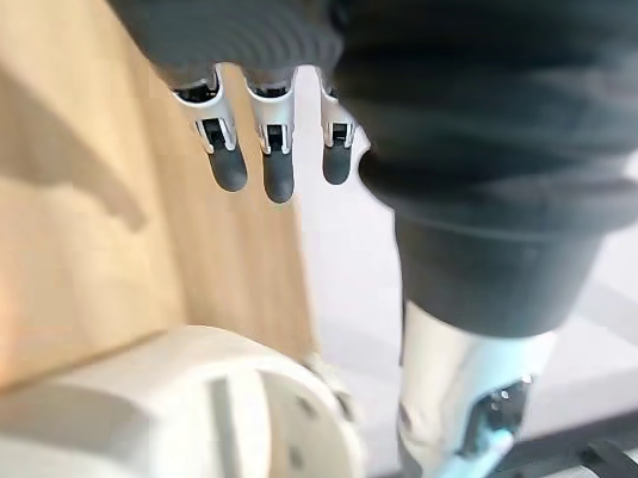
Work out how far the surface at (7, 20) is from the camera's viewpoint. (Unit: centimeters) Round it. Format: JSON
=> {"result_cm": 11}
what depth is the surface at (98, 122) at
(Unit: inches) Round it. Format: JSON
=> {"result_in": 5}
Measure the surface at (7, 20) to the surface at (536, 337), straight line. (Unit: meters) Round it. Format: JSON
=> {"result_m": 0.17}
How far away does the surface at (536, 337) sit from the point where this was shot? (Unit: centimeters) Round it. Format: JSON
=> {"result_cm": 6}
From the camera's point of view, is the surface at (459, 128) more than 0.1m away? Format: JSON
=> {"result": false}
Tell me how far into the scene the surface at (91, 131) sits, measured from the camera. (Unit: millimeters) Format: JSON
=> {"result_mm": 134}
